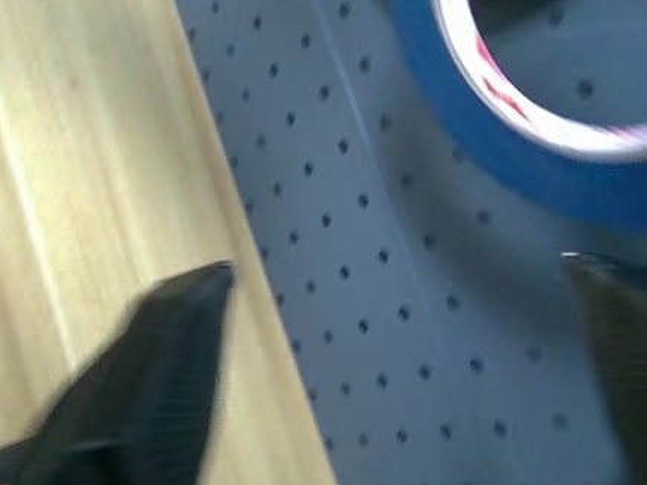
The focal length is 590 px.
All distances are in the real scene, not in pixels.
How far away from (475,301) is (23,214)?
17.6cm

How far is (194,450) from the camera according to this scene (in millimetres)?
84

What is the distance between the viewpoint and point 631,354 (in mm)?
79

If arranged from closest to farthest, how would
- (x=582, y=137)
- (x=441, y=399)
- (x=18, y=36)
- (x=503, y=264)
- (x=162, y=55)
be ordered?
(x=582, y=137)
(x=503, y=264)
(x=441, y=399)
(x=18, y=36)
(x=162, y=55)

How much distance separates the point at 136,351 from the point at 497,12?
154mm

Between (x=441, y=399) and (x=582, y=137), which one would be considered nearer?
(x=582, y=137)

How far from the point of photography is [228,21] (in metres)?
0.270

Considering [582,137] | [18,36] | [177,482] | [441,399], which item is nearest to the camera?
[177,482]

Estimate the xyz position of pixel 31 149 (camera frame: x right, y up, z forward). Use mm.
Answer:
(-120, 38, 243)

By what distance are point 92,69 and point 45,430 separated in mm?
238

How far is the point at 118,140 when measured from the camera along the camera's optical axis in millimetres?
269

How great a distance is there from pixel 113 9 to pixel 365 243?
0.571 feet

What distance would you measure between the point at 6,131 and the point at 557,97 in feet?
0.685

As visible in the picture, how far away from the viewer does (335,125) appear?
0.771 feet

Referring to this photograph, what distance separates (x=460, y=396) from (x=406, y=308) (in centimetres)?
3.8

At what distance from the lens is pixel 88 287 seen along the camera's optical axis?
0.240 m

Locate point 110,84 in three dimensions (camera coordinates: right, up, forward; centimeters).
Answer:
(-9.9, 7.4, 27.4)

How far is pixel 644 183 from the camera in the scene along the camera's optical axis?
0.127 m

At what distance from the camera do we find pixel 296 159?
25.4 centimetres

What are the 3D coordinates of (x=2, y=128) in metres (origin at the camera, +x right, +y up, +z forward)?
(-0.129, 0.046, 0.237)

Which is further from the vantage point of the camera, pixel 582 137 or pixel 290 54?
pixel 290 54

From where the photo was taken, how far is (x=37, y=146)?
0.245m

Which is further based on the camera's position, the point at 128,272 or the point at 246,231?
the point at 246,231
